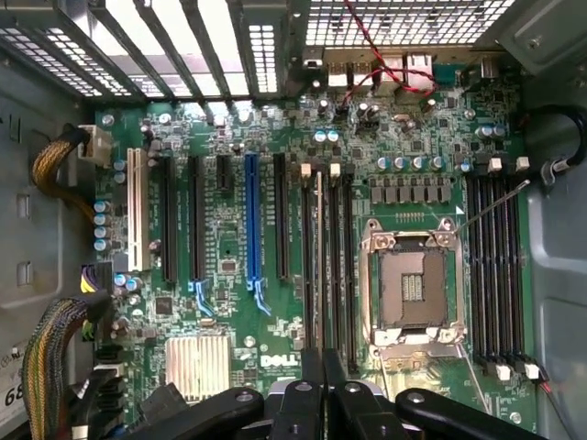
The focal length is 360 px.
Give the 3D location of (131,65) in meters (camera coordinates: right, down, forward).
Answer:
(-0.097, -0.095, 0.215)

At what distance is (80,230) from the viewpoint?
25.4 cm

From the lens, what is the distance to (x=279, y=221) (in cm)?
25.7

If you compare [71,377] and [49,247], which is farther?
[71,377]

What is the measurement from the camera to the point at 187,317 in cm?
26.3

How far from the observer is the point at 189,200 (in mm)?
259

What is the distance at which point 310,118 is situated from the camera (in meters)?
0.270

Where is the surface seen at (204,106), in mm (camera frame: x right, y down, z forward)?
(-65, -88, 269)

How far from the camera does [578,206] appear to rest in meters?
0.231

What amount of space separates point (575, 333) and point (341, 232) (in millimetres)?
165

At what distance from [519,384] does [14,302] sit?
0.337 m

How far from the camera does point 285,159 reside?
269 millimetres

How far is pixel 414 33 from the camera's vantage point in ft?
0.723

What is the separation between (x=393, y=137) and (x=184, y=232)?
170 mm

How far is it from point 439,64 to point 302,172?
0.420 feet

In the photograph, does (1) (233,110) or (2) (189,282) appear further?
(1) (233,110)
